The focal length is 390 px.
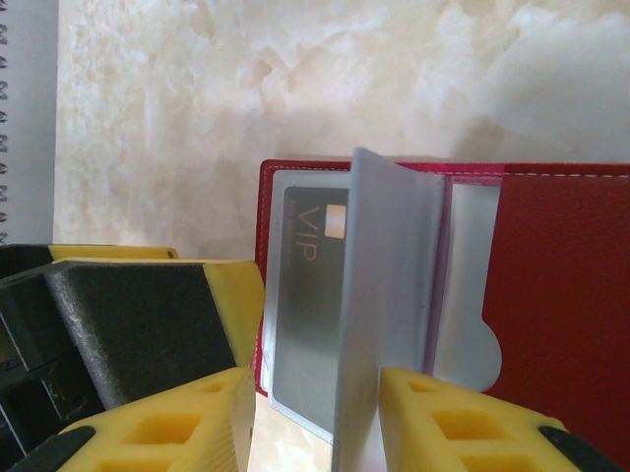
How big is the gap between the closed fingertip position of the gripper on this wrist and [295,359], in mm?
58

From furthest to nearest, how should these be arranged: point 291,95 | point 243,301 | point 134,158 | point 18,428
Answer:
1. point 134,158
2. point 291,95
3. point 243,301
4. point 18,428

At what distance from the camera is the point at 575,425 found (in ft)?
0.298

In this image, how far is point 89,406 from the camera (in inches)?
3.72

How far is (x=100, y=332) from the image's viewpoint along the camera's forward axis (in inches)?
3.57

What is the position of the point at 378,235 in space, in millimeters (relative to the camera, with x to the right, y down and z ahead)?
(15, -1, 94)

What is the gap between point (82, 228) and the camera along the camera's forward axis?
37.4cm

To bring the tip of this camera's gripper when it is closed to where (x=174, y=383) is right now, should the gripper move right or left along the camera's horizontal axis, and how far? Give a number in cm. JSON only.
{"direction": "left", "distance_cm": 3.8}

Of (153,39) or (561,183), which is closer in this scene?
(561,183)

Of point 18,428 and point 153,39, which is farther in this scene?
point 153,39

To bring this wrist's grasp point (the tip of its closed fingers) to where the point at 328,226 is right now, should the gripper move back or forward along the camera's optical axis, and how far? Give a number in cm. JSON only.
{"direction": "forward", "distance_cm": 4.0}

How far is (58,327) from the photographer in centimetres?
9.0

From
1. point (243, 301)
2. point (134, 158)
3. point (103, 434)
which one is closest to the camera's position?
point (103, 434)

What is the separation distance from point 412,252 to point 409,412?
50mm

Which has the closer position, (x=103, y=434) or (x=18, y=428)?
(x=103, y=434)

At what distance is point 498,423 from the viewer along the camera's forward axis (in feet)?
0.217

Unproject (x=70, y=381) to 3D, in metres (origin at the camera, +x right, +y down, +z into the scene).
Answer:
(-0.059, 0.034, 0.092)

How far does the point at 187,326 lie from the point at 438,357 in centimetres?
7.4

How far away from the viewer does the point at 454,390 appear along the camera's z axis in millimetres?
76

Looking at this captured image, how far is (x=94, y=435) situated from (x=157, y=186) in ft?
0.701

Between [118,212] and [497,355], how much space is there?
29.1 cm

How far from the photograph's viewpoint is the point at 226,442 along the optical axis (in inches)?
2.70

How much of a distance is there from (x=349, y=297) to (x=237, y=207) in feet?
0.382

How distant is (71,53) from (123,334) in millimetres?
402

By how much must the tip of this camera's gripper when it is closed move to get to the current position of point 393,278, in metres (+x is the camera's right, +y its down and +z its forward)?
(0.020, -0.025, 0.009)

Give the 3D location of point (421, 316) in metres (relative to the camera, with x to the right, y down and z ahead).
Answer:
(0.032, 0.023, 0.116)

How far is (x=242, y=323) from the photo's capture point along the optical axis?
11.8cm
